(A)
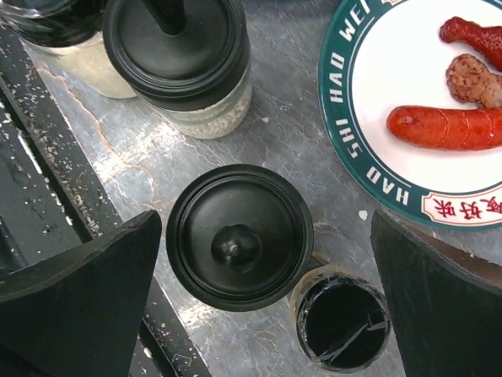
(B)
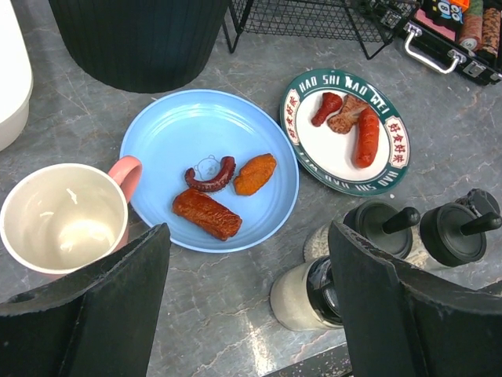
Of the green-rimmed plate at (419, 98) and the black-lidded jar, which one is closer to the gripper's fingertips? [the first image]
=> The black-lidded jar
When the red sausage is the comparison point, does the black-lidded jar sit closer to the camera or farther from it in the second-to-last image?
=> Closer
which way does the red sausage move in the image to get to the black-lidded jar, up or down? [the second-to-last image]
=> Down
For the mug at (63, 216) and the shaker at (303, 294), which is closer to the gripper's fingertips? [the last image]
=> The shaker
